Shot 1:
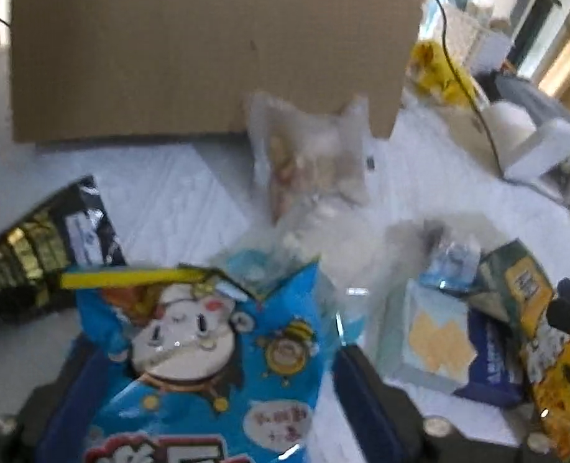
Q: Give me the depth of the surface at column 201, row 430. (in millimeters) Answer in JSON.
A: {"result_mm": 103}
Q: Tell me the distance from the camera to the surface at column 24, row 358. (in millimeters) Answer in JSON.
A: {"result_mm": 127}
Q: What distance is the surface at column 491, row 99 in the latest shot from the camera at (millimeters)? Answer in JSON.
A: {"result_mm": 442}
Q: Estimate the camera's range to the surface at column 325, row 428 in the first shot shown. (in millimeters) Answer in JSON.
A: {"result_mm": 159}
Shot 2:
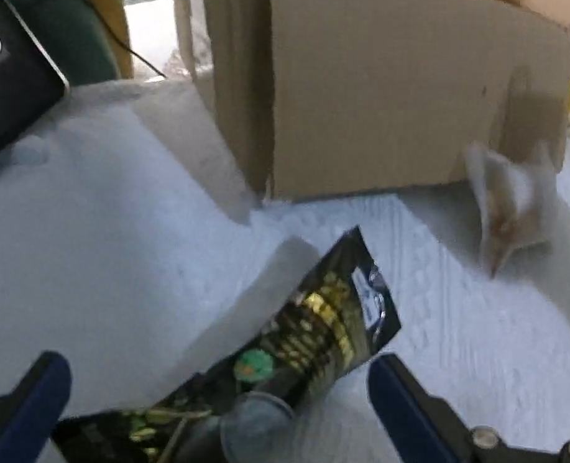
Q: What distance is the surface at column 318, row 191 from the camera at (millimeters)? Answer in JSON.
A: {"result_mm": 183}
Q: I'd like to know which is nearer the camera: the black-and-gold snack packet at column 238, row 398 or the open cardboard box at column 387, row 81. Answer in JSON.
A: {"result": "black-and-gold snack packet"}
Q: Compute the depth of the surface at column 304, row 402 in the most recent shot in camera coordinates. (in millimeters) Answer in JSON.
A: {"result_mm": 121}
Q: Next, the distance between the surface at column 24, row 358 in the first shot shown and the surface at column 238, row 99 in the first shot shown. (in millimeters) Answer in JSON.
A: {"result_mm": 175}
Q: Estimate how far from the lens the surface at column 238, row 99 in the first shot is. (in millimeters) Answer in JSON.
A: {"result_mm": 209}
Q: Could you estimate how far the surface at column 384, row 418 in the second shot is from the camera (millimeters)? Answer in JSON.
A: {"result_mm": 102}
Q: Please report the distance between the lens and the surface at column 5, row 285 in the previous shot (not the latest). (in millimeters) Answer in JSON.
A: {"result_mm": 119}
